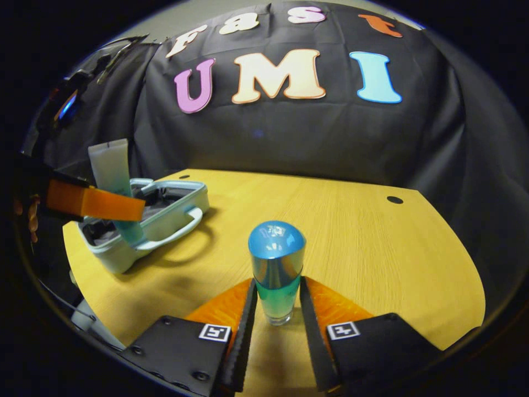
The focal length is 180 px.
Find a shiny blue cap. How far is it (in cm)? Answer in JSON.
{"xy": [276, 240], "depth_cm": 9.8}
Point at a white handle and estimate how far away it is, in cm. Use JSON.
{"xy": [196, 213], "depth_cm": 34.7}
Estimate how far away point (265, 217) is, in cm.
41.6
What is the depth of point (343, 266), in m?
0.263
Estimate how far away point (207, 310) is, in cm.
8.8
